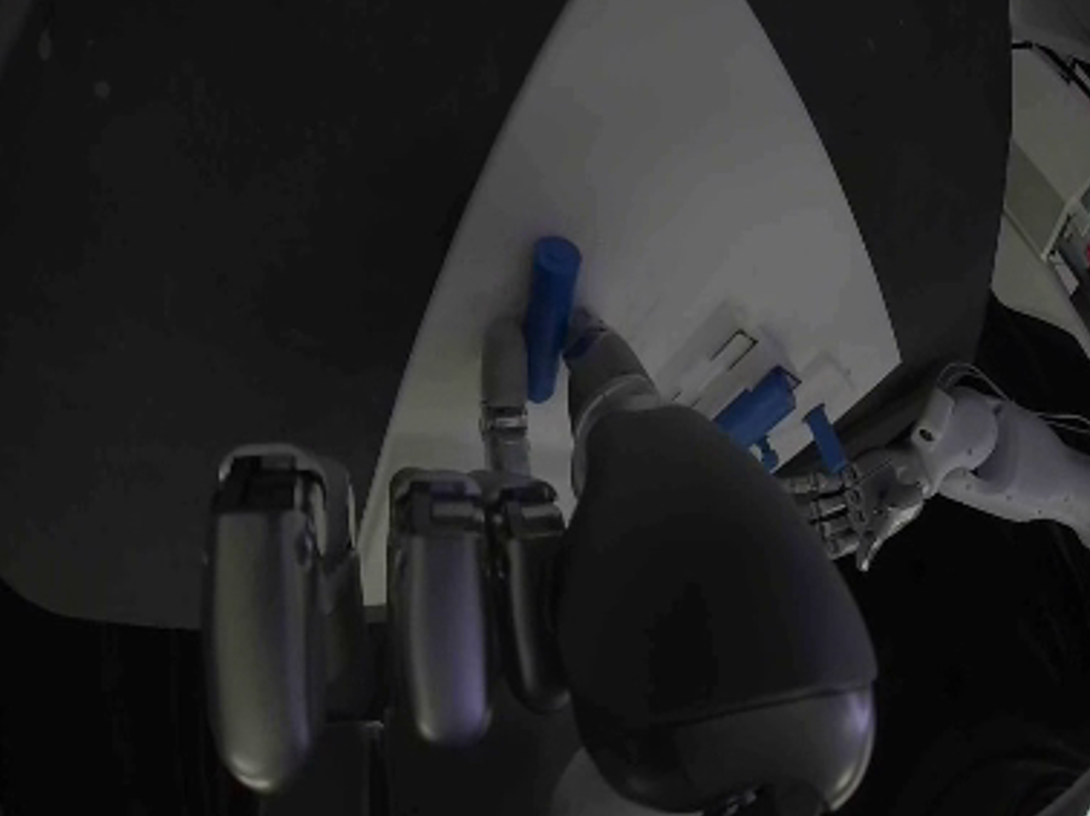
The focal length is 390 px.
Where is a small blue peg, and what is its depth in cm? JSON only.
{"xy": [552, 278], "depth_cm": 10.8}
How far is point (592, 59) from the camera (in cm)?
7.7
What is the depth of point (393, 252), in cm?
9.9
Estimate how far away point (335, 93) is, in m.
0.07
